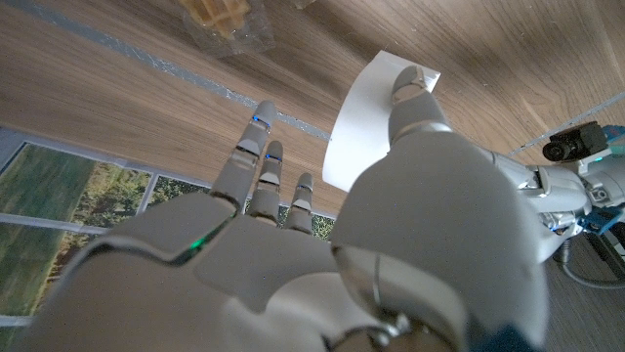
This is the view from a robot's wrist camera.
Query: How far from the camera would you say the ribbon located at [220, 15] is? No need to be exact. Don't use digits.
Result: twenty-five centimetres
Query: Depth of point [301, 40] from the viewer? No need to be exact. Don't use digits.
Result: thirty centimetres
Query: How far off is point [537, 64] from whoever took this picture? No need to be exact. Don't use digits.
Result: thirty-five centimetres
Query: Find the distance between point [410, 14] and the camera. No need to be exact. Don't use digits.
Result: twenty-eight centimetres
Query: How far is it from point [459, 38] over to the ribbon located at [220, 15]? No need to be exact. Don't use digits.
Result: thirty-two centimetres
